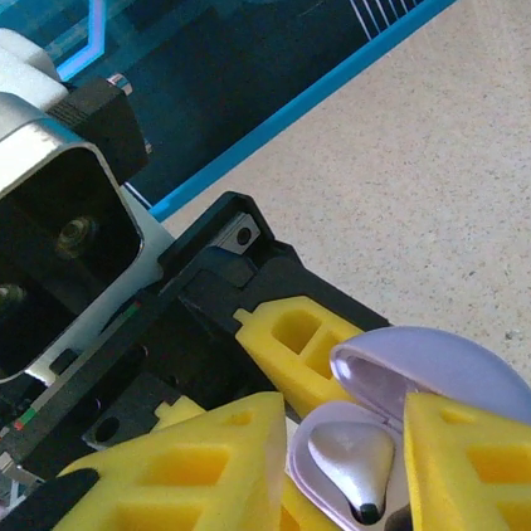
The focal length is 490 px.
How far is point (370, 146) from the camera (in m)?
0.572
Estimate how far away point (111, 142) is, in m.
0.107
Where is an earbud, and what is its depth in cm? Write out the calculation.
Location: (354, 452)
Opposite edges: (333, 422), (385, 494)
Size in pixels = sqrt((385 - 333)^2 + (494 - 422)^2) = 89 px
Real size ≈ 1.7 cm
Distance = focal length * real size / size in pixels = 490 * 1.7 / 89 = 9.4 cm
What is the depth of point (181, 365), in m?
0.136
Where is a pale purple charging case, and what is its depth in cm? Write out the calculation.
Location: (384, 364)
Opposite edges: (292, 479), (496, 356)
Size in pixels = sqrt((496 - 292)^2 + (479 - 356)^2) = 238 px
Real size ≈ 4.6 cm
Distance = focal length * real size / size in pixels = 490 * 4.6 / 238 = 9.5 cm
